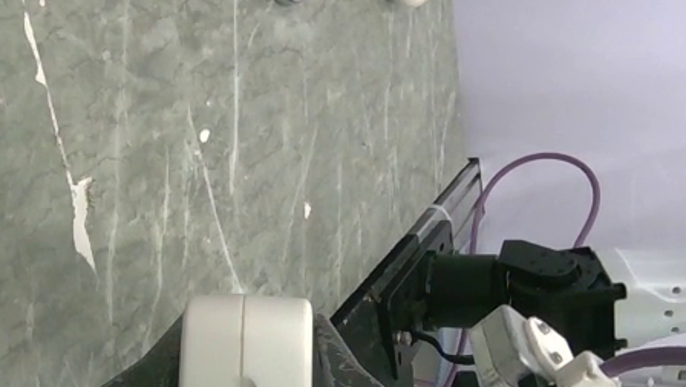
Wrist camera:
Q: Say the depth of point (198,138).
A: ~291 mm
Q: Any idea how far point (97,191) is from point (111,260)?
A: ~26 mm
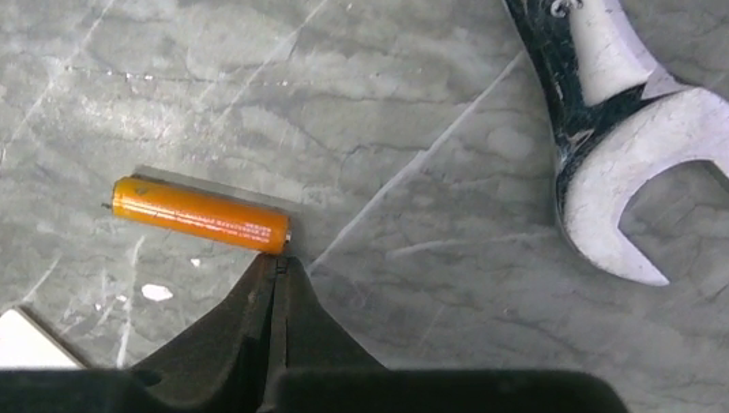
Q: Say the depth of point (293,201).
A: ~144 mm
Q: Any idea how far point (536,52) is from point (316,45)?
A: ~46 mm
